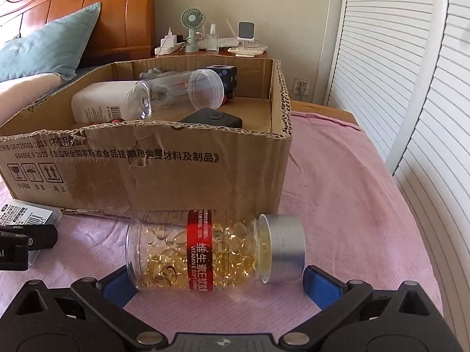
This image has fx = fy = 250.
Prompt: Does the white bottle at pixel 212,40 fail to be nearer the lens than the red label at pixel 199,219?
Response: yes

Prompt: With scissors working down from the picture's top, which of the red label at pixel 199,219 or the white bottle at pixel 212,40 do they reach first?
Response: the white bottle

Prompt: If the gripper traveled in a straight line from the camera to each object, which trip would be shorter, the white bottle at pixel 212,40 or the red label at pixel 199,219?
Response: the red label

